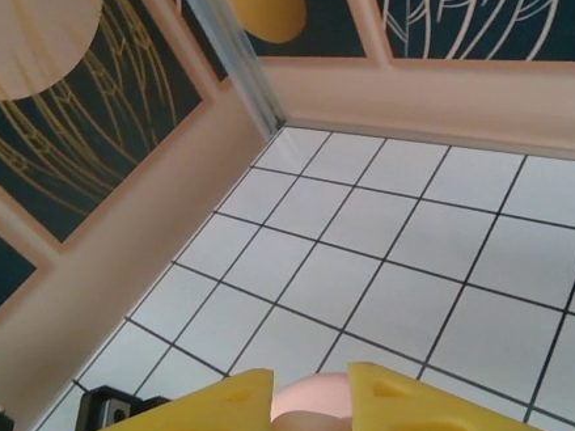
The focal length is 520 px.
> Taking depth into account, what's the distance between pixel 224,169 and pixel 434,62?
The segment joining pixel 224,169 and pixel 434,62 has a length of 38.8 cm.
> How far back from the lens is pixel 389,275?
The distance from the camera to pixel 389,275 comes out to 59.2 cm.
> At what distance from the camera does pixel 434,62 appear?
Pixel 434,62 sits 64.9 cm from the camera.
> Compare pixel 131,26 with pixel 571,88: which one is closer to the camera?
In this photo, of pixel 131,26 and pixel 571,88, the one closer to the camera is pixel 571,88.
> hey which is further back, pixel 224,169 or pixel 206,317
Of pixel 224,169 and pixel 206,317, the camera is farther from pixel 224,169.
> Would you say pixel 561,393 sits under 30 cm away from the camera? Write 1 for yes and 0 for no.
0
